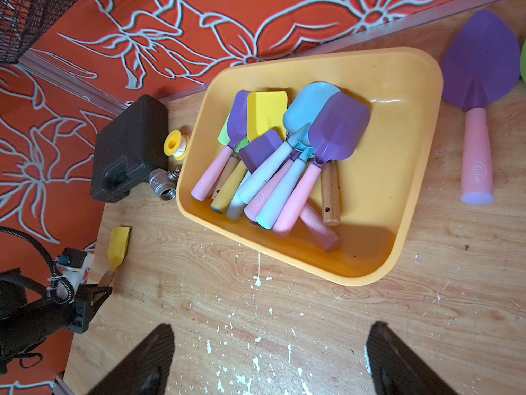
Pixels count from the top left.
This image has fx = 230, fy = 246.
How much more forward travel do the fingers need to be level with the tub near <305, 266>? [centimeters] 14.2 cm in the pointing direction.
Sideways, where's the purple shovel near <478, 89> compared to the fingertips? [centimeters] 23.4 cm to the right, more or less.
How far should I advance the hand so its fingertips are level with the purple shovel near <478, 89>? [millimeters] Approximately 229 mm.
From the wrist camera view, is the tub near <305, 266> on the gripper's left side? no
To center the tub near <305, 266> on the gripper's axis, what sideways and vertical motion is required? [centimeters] Go 3.7 cm to the right and 8.8 cm down.
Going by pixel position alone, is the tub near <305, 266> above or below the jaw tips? The tub near <305, 266> appears above the jaw tips in the image.
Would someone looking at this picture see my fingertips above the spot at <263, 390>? Yes.
